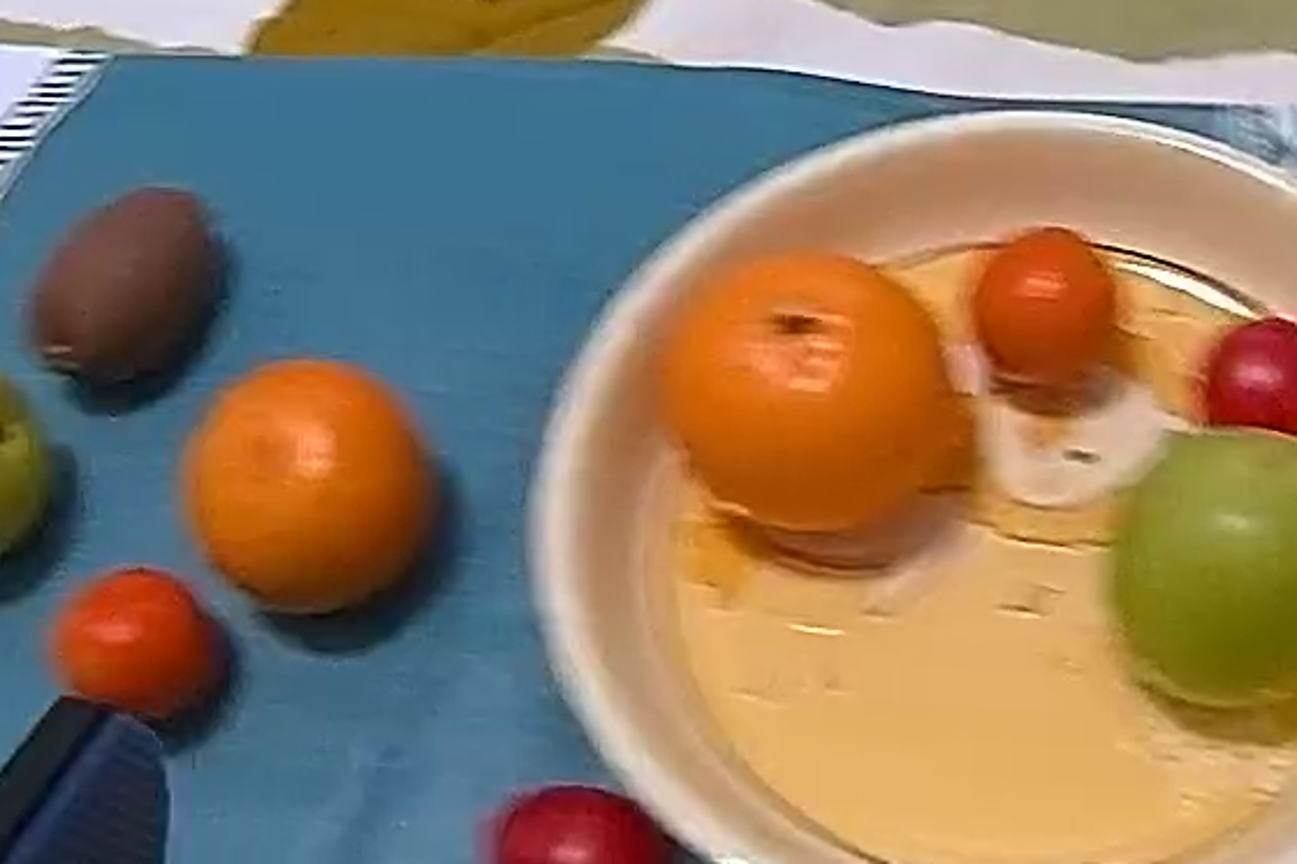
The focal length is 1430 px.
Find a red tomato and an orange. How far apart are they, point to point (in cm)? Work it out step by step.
Red tomato: at (137, 649), depth ≈ 28.9 cm
Orange: at (304, 471), depth ≈ 29.6 cm
Offset across the image ≈ 5.7 cm
Depth offset = 29.6 − 28.9 = 0.7 cm
Total distance = √(offset across the image² + depth offset²) = √(5.7² + 0.7²) = 5.7 cm
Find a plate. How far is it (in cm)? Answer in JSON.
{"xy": [1166, 200], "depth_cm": 33.1}
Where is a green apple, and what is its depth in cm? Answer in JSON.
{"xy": [1242, 545], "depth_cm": 24.3}
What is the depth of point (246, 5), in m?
0.825
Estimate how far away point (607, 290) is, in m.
0.371
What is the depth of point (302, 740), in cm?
30.0
